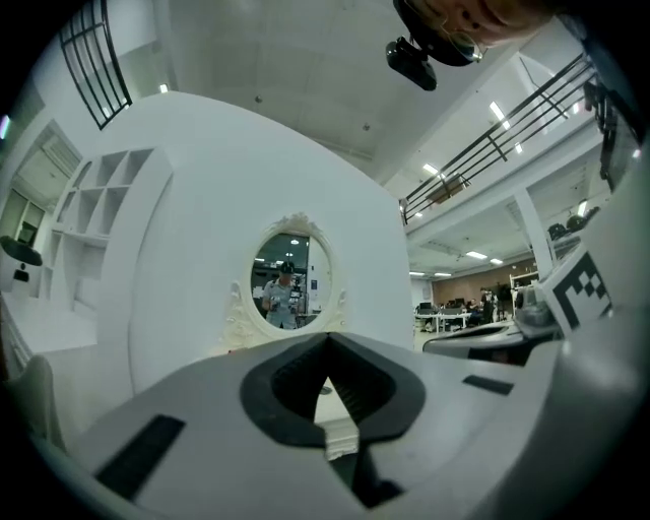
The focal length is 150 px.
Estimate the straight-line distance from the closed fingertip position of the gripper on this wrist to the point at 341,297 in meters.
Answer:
0.778

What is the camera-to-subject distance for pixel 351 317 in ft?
2.830

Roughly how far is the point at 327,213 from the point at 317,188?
0.215 metres

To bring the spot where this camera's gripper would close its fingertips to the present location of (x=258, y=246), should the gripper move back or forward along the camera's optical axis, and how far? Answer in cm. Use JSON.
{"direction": "forward", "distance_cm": 66.3}

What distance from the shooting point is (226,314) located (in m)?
0.691

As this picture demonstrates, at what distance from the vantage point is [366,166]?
4.286 metres

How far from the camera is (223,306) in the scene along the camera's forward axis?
0.694 metres

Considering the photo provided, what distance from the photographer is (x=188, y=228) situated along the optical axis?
2.310 ft

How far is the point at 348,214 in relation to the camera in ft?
3.474

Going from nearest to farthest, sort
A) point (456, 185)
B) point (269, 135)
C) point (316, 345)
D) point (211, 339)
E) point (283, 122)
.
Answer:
1. point (316, 345)
2. point (211, 339)
3. point (269, 135)
4. point (456, 185)
5. point (283, 122)

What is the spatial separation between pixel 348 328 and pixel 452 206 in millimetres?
3015

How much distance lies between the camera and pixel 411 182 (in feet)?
15.188

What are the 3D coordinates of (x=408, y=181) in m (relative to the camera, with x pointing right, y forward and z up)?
(2.879, 4.597, 2.718)

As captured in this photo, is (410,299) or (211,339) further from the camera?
(410,299)

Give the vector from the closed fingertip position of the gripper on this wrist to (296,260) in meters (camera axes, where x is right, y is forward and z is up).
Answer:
(-0.179, 0.769, 0.048)

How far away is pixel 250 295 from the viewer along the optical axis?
699 millimetres

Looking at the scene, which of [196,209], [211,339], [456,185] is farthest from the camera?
[456,185]

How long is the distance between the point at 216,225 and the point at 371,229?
102.1cm

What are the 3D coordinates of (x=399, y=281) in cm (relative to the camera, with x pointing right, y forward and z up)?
(55.7, 108.2, -16.8)

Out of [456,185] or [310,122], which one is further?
[310,122]

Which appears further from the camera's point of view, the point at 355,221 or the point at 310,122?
the point at 310,122

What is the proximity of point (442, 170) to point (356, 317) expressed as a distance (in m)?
3.764

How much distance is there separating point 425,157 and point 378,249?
486.4 cm

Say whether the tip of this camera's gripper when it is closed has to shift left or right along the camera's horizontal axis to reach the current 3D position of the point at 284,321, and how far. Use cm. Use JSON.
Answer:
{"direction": "left", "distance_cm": 22.5}

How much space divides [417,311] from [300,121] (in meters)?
7.843

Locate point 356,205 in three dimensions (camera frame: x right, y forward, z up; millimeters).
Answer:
(239, 1119, 412)

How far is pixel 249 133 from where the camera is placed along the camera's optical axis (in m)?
0.981
